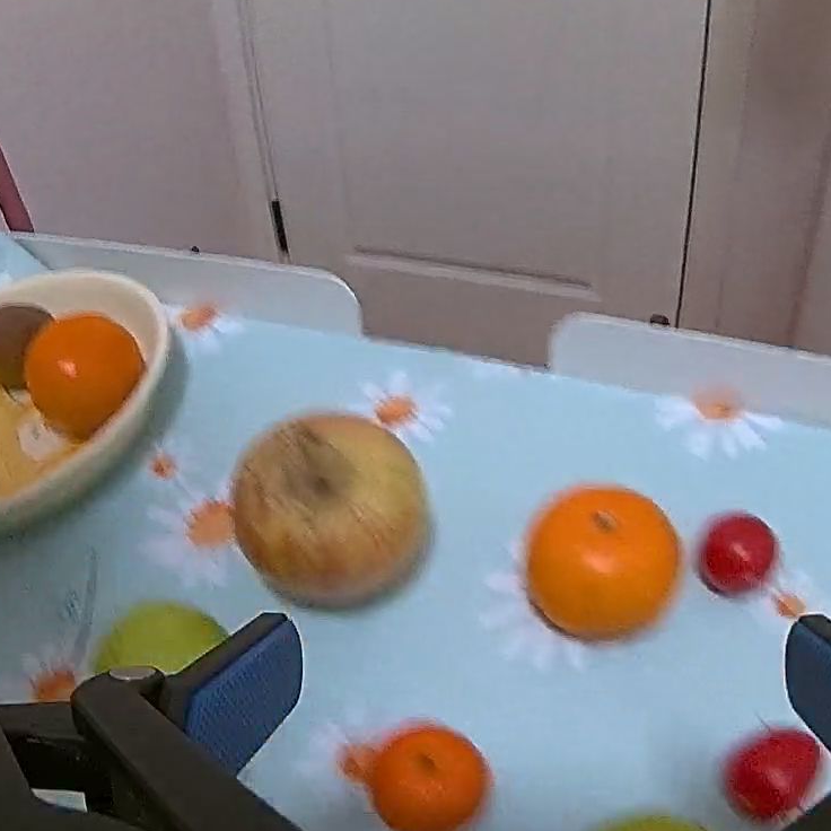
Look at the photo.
To get to the green apple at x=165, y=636, must the small orange at x=604, y=559 move right or left in the picture?
=> left
Is the small orange at x=604, y=559 narrow enough to fit between fingers that open to 30 mm?
=> no
